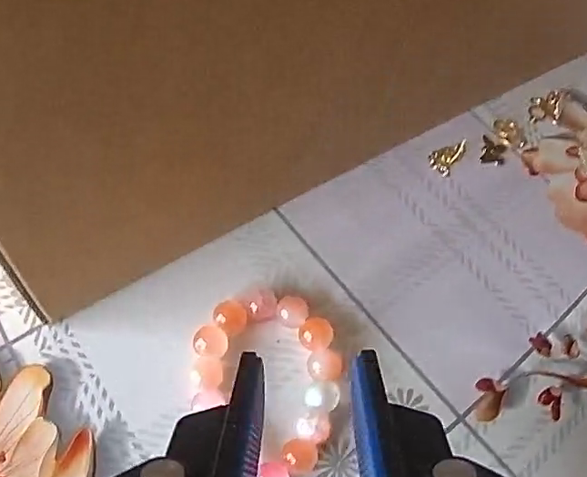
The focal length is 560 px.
Depth comparison of the spot at <2, 366> and the open cardboard box located at <233, 36>: the farther is the spot at <2, 366>.
The spot at <515, 54> and the spot at <293, 164> differ in depth, and the closer of them is the spot at <293, 164>.
Relative to the camera, the spot at <361, 42> sits at a depth of 14.3 centimetres.
Looking through the camera, the spot at <71, 280> is about 15.0 centimetres away.
